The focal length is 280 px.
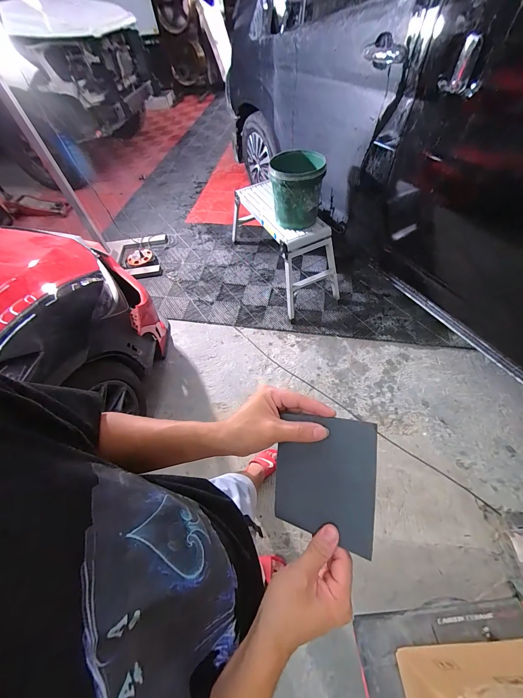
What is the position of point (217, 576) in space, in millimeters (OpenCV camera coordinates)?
(-54, 280, 341)

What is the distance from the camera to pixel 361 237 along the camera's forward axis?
199.0 centimetres

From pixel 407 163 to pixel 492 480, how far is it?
5.063 ft

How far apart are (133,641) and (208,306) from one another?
192.9cm

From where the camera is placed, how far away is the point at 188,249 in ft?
8.29

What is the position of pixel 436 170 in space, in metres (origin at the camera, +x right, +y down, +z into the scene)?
(0.801, -0.816, 1.272)

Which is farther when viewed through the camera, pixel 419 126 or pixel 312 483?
pixel 419 126

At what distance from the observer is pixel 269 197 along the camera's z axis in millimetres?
1944

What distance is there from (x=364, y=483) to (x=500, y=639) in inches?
40.12

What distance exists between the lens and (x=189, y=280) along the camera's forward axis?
227.9 cm

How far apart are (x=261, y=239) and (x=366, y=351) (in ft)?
4.57

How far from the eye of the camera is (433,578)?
3.593 ft

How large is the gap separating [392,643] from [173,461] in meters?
0.96

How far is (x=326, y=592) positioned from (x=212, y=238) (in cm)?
266.0

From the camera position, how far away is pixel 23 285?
41.60 inches

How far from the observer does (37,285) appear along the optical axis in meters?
1.08

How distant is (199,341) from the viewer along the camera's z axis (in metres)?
1.91

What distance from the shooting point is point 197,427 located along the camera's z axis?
1.164ft

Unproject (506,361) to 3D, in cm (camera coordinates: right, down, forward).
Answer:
(115.4, 5.7, 130.6)

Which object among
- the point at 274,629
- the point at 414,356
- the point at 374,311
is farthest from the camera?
the point at 374,311

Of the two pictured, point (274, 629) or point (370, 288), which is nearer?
point (274, 629)

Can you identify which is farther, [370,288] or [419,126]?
[370,288]

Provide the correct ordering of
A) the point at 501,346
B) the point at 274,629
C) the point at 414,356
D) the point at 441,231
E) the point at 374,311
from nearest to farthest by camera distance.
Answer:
the point at 274,629 → the point at 501,346 → the point at 441,231 → the point at 414,356 → the point at 374,311
